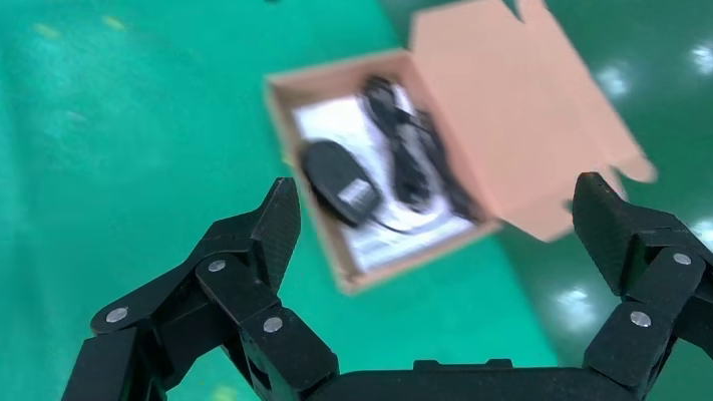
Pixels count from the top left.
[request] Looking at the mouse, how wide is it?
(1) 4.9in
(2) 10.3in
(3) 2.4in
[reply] (3)
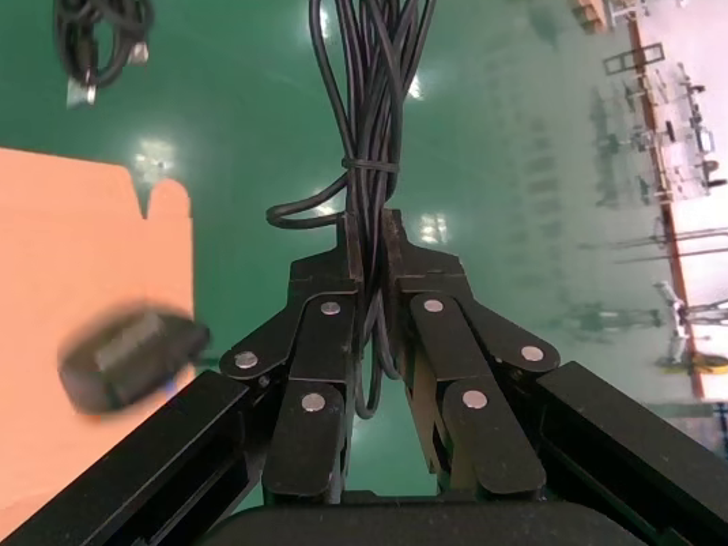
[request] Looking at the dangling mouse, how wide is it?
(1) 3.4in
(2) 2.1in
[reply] (1)
